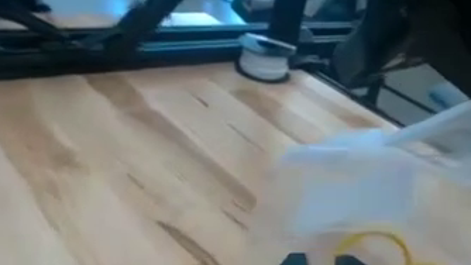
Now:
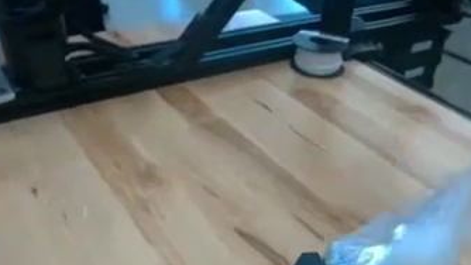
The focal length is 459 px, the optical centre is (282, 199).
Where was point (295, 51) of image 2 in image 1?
[240, 53]
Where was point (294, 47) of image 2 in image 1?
[239, 48]
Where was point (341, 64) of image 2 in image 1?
[287, 71]
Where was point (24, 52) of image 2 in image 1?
out of view
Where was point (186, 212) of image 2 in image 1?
[104, 200]
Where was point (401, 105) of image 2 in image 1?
[344, 115]
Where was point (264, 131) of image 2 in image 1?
[200, 126]
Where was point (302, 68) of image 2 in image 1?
[246, 70]
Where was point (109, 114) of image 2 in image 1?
[26, 94]
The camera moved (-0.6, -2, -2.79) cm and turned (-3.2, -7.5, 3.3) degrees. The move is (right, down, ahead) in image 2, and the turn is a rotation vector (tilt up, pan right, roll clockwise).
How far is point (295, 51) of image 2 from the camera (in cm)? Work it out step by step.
In image 1: (240, 53)
Lens distortion: small
Corrected for the turn = (240, 53) rotated by (3.2, 7.5, -3.3) degrees = (291, 26)
Shift in y = 26 − 51 = -25 px
Pixels from centre = 26 − 199 = -173 px
Depth = (focal length × move down − pixels from centre × move ahead) ÷ shift = (459 × (-2) − (-173) × (-2.79)) ÷ (-25) = (-918 − 482.67) ÷ (-25) = -1400.67 ÷ (-25) = 56.0 cm
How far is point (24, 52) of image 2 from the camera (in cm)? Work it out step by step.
In image 1: out of view, so can't triangulate
Depth by eye ≈ 39.9 cm
